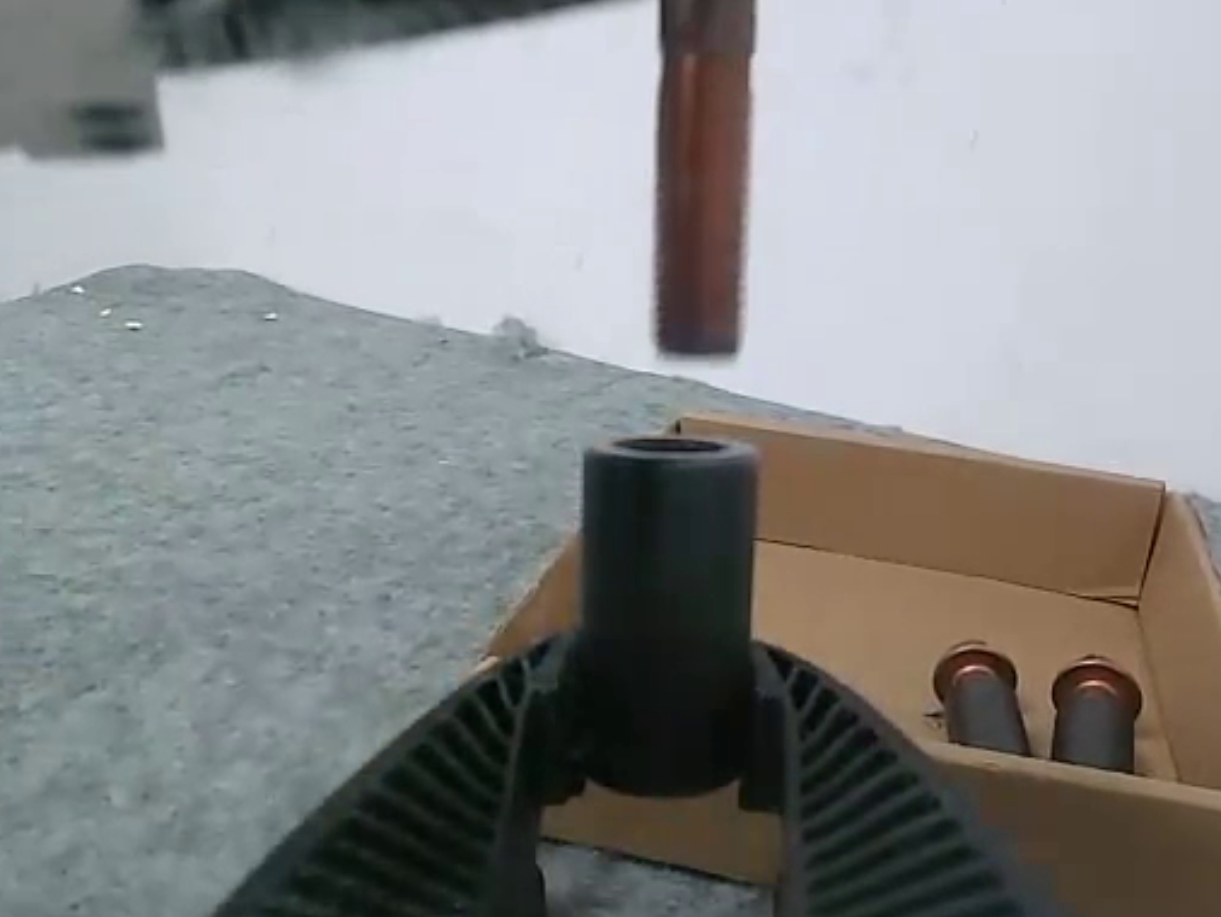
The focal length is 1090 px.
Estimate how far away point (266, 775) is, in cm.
25.3
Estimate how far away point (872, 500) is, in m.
0.363
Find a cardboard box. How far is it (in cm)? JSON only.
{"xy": [906, 548], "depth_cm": 36.6}
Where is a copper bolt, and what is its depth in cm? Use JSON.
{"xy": [976, 679], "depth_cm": 27.8}
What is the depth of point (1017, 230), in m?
0.445
